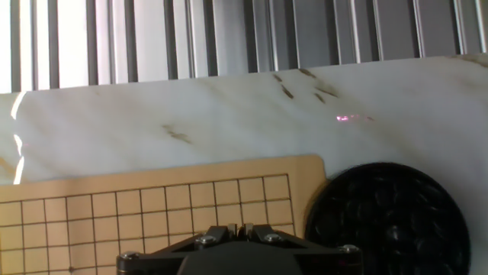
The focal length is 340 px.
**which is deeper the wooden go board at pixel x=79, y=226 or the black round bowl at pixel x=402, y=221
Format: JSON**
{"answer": "wooden go board"}

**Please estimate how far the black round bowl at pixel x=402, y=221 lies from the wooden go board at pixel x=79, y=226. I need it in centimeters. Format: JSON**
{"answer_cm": 29.0}

